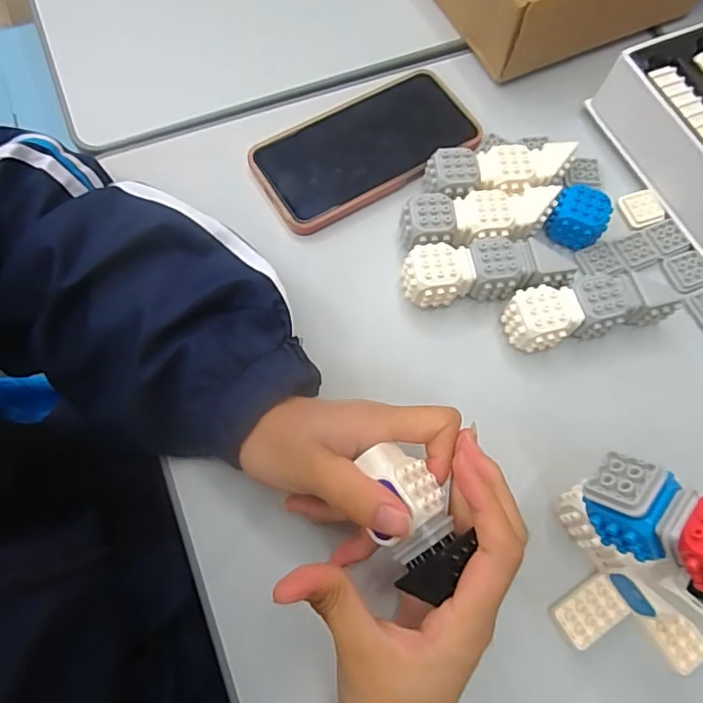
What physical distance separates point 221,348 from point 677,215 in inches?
13.35

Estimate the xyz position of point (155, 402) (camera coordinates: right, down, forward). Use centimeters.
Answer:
(-10.9, 2.9, 30.1)

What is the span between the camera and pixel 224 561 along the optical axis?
31.5 cm

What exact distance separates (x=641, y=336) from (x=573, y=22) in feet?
0.78

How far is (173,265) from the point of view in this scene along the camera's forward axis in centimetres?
31.7

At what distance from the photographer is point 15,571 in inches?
10.04

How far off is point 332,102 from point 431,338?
0.21m

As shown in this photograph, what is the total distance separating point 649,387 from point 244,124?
1.161 feet

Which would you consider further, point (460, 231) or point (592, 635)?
point (460, 231)

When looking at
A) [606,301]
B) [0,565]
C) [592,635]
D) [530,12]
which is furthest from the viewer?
[530,12]

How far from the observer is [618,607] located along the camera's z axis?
1.003ft

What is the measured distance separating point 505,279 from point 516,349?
49mm

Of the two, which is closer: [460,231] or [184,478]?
[184,478]

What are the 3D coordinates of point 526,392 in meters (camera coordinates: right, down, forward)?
(0.117, 0.027, 0.360)

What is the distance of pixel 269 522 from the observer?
32.3 cm

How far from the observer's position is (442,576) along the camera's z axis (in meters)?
0.24

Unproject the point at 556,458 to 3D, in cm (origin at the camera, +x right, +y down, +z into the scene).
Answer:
(13.2, 6.9, 34.7)

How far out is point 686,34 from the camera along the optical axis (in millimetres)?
403

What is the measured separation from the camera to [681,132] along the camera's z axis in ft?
1.24

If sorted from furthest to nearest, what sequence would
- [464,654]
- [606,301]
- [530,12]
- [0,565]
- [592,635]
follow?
1. [530,12]
2. [606,301]
3. [592,635]
4. [0,565]
5. [464,654]

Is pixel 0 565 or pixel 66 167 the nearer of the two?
pixel 0 565

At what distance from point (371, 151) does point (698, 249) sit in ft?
0.81

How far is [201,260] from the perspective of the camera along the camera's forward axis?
0.32 meters
